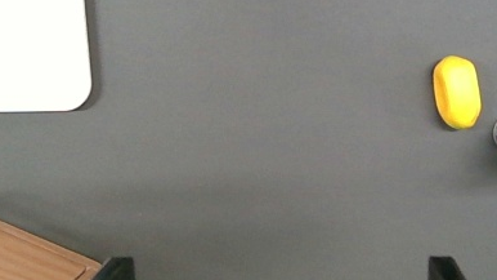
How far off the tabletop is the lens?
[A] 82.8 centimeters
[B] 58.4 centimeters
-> B
